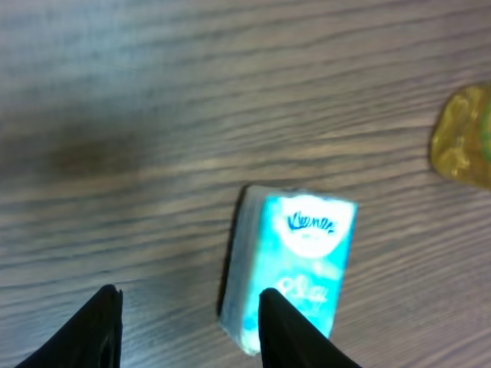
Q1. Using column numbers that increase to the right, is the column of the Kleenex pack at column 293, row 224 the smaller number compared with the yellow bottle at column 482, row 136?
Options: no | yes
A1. yes

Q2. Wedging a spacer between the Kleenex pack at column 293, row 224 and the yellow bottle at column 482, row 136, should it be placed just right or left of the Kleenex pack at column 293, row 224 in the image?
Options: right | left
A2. right

